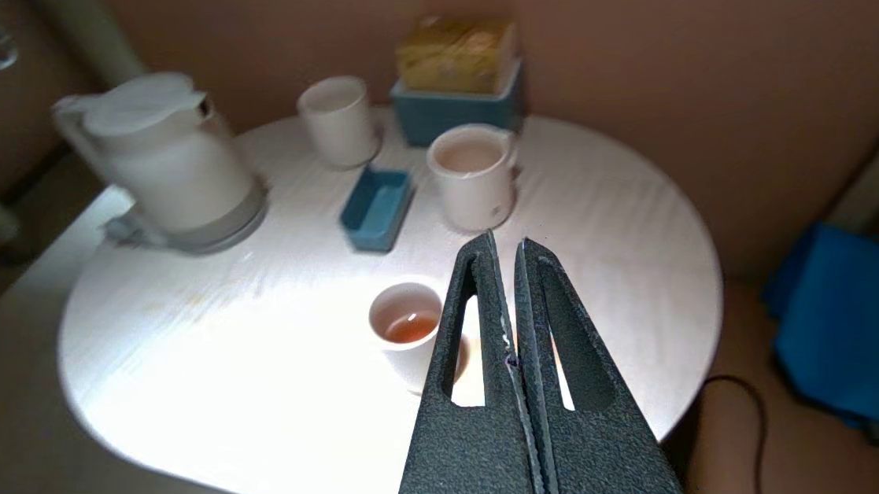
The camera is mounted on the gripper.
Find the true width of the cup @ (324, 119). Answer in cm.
About 8.8 centimeters.
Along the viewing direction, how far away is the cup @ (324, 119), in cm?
About 67.4 centimeters.
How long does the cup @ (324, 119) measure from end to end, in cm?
About 13.0 centimeters.
